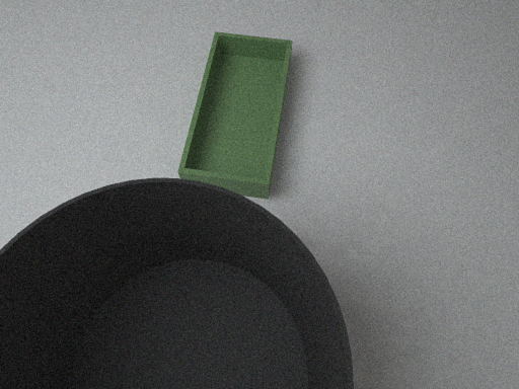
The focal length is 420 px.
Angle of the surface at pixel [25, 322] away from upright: 2°
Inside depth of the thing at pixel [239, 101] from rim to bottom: 1.8 cm
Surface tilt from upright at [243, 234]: 2°
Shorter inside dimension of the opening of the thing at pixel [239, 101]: 4.9 cm
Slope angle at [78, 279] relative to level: 88°
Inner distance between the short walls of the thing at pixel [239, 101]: 10.7 cm
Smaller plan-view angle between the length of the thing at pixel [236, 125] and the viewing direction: 10°
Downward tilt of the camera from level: 65°
